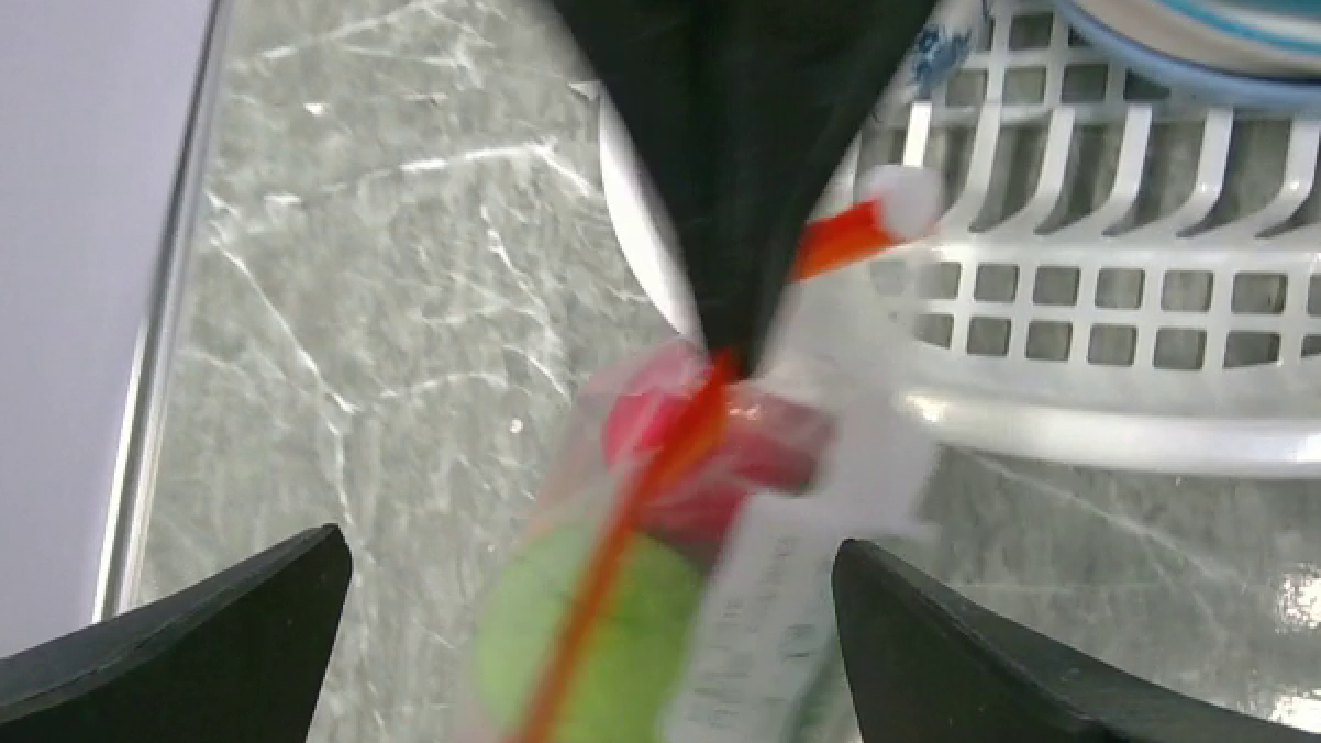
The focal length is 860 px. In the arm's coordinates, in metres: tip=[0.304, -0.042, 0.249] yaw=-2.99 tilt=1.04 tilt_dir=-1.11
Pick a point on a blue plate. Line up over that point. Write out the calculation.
Blue plate: pixel (1227, 89)
Going straight down, the gripper lands at: (876, 541)
Gap right in the picture ≈ 0.120 m
Gap up in the picture ≈ 0.137 m
Picture right, in the arm's axes = (cos(yaw), sin(yaw)) = (cos(-2.99), sin(-2.99)) = (-0.989, -0.151)
Picture up, in the arm's axes = (-sin(yaw), cos(yaw)) = (0.151, -0.989)
Move = gap right × picture right + gap up × picture up = 0.120 × (-0.989, -0.151) + 0.137 × (0.151, -0.989) = (-0.098, -0.154) m
New position = tip + move = (0.304, -0.042) + (-0.098, -0.154) = (0.206, -0.196) m
Length of the move = √((-0.098)² + (-0.154)²) = 0.183 m
Lined up to begin with (within 0.02 m)? 0.183 ≥ 0.02, so no
